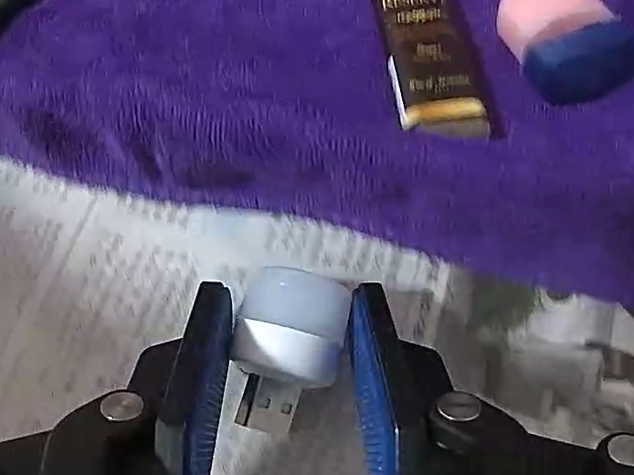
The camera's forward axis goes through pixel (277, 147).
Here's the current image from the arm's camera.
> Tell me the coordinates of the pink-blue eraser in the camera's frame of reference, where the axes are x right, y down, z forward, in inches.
(2.9, -1.2, 5.4)
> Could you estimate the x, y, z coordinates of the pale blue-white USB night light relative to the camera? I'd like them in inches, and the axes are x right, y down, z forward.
(0.0, 1.4, 4.1)
